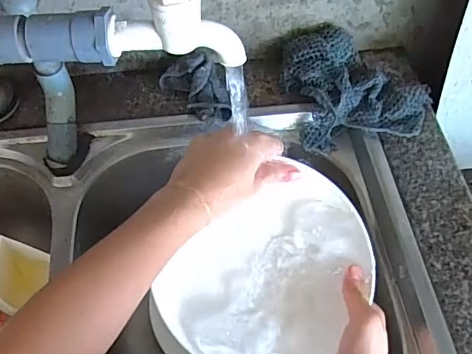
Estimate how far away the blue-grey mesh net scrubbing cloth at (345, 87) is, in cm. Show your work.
Edges: (282, 87), (427, 87)
Real span ≈ 17.9 cm
Span in pixels = 427 − 282 = 145 px
Focal length ≈ 470 px
Distance from the camera = focal length × real span ÷ span in pixels = 470 × 17.9 ÷ 145 = 58.0 cm
